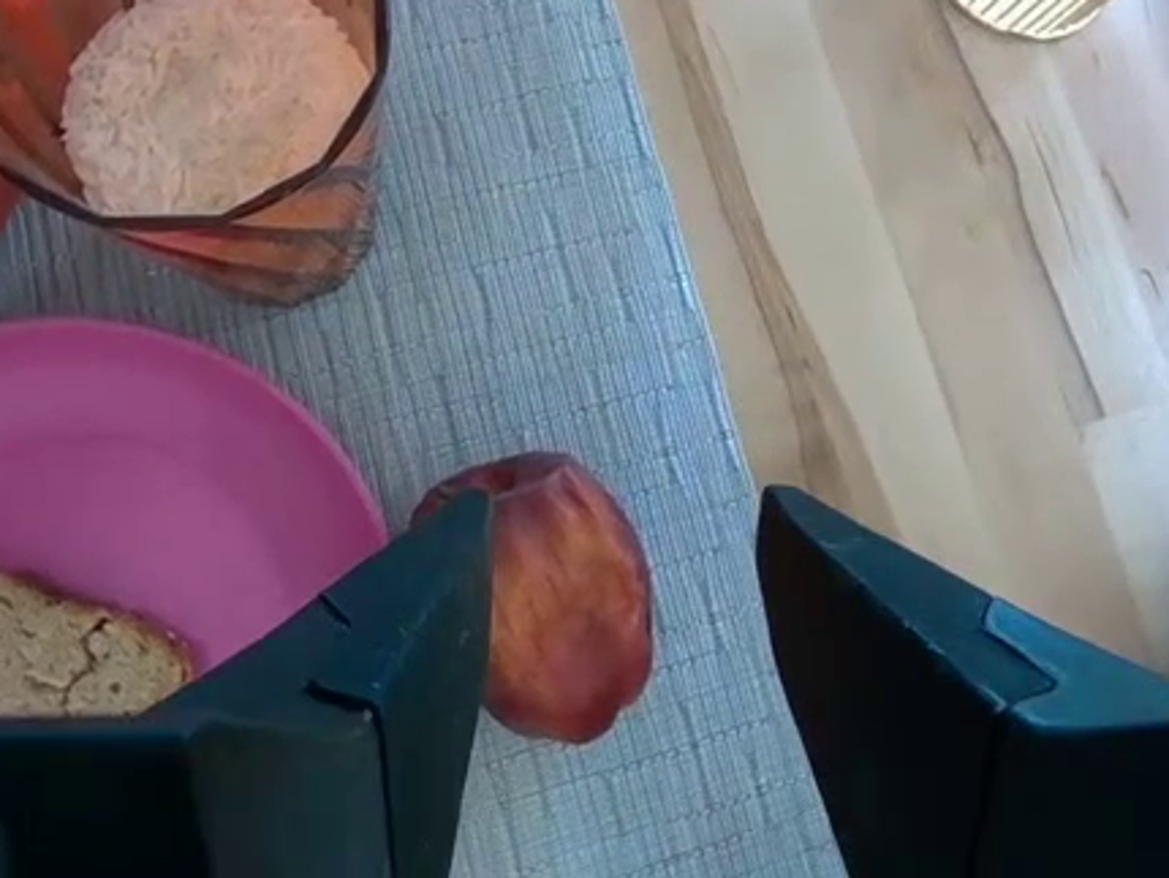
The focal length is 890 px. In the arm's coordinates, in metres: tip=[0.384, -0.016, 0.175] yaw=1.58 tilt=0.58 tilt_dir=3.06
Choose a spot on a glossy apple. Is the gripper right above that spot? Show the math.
Glossy apple: at (564, 591)
Going straight down, the gripper lands at: (575, 568)
Offset right in the image ≈ -0.003 m
Offset up in the image ≈ -0.006 m
Image right, in the arm's axes = (cos(yaw), sin(yaw)) = (cos(1.58), sin(1.58)) = (-0.009, 1.000)
Image up, in the arm's axes = (-sin(yaw), cos(yaw)) = (-1.000, -0.009)
Move = offset right × image right + offset up × image up = -0.003 × (-0.009, 1.000) + (-0.006) × (-1.000, -0.009) = (0.006, -0.003) m
New position = tip + move = (0.384, -0.016) + (0.006, -0.003) = (0.390, -0.019) m
Distance to move = √(0.006² + (-0.003)²) = 0.007 m
Lined up (within 0.02 m)? 0.007 < 0.02, so yes
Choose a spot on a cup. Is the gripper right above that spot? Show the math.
Cup: at (218, 101)
Going straight down, the gripper lands at: (575, 568)
Offset right in the image ≈ -0.090 m
Offset up in the image ≈ 0.111 m
Image right, in the arm's axes = (cos(yaw), sin(yaw)) = (cos(1.58), sin(1.58)) = (-0.009, 1.000)
Image up, in the arm's axes = (-sin(yaw), cos(yaw)) = (-1.000, -0.009)
Move = offset right × image right + offset up × image up = -0.090 × (-0.009, 1.000) + 0.111 × (-1.000, -0.009) = (-0.110, -0.091) m
New position = tip + move = (0.384, -0.016) + (-0.110, -0.091) = (0.274, -0.107) m
Distance to move = √((-0.110)² + (-0.091)²) = 0.143 m
Lined up (within 0.02 m)? 0.143 ≥ 0.02, so no
